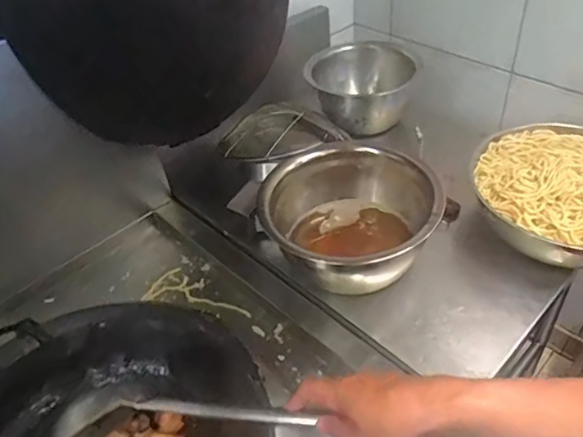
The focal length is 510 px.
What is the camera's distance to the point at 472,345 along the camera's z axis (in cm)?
79.4

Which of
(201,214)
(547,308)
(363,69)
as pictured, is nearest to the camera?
(547,308)

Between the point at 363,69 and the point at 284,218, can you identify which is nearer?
the point at 284,218

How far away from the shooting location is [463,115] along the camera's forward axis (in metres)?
1.405

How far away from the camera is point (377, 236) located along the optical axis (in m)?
1.027

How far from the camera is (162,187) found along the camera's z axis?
3.765ft

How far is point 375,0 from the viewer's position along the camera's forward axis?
143.3 centimetres

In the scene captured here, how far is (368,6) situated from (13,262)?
3.710 feet

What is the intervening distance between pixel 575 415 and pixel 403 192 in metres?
0.594

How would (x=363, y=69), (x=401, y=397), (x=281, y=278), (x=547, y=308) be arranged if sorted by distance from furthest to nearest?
1. (x=363, y=69)
2. (x=281, y=278)
3. (x=547, y=308)
4. (x=401, y=397)

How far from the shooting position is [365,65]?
51.51 inches

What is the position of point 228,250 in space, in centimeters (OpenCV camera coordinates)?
(-12.6, 6.4, 103.4)

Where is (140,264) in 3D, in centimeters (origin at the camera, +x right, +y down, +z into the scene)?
(-31.8, 9.8, 109.3)

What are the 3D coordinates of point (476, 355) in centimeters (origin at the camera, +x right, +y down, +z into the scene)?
(29.2, 21.6, 78.1)

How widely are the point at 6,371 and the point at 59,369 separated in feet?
0.229

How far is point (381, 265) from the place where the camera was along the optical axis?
2.708ft

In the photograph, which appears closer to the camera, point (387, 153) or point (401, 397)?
point (401, 397)

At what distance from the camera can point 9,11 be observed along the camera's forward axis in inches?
34.31

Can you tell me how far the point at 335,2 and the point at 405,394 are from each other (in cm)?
134.1

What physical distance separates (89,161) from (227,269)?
371 mm

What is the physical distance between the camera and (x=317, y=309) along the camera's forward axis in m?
0.906

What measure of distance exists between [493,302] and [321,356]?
32.6cm
